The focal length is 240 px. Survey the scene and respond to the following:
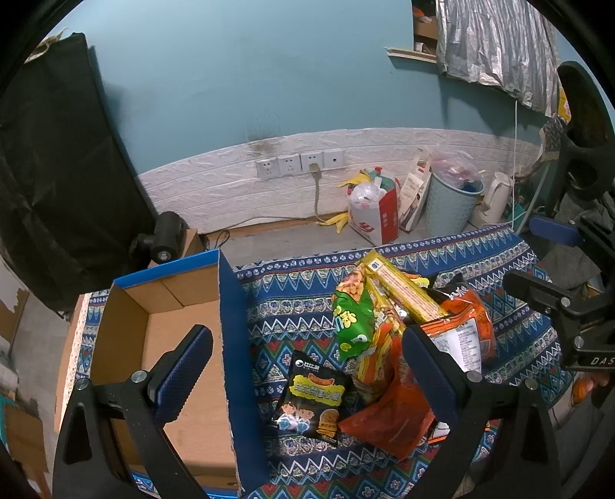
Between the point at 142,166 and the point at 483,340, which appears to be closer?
the point at 483,340

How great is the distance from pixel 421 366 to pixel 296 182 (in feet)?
2.948

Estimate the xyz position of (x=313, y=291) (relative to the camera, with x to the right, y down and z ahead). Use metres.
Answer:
(0.012, 0.053, 0.382)

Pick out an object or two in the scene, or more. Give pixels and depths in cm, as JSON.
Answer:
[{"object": "blue cardboard box", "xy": [230, 329], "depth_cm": 25.8}, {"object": "blue patterned cloth", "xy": [291, 291], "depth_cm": 37.8}, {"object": "long yellow pack", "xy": [404, 291], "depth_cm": 31.6}, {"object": "black packet", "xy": [313, 399], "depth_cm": 24.4}, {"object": "pale blue bin", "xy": [449, 203], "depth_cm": 77.0}, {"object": "white kettle", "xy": [496, 200], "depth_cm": 84.4}]

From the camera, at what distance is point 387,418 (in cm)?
20.8

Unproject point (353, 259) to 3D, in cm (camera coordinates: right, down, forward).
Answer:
(8.3, 0.0, 40.7)

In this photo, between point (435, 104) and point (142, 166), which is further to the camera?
point (142, 166)

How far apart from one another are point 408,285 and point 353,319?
107mm

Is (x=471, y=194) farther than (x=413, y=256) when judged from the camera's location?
Yes

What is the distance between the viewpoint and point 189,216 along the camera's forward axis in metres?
0.956

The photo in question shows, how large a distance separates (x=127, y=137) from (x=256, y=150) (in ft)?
1.760

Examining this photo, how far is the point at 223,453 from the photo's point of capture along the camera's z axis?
22.3 cm

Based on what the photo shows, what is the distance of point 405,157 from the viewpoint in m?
0.845

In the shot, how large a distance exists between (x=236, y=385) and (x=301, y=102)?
0.805 meters

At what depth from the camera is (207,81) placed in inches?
22.05

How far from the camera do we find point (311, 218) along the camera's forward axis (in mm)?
1044

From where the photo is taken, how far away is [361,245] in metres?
0.949

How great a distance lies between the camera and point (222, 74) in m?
0.551
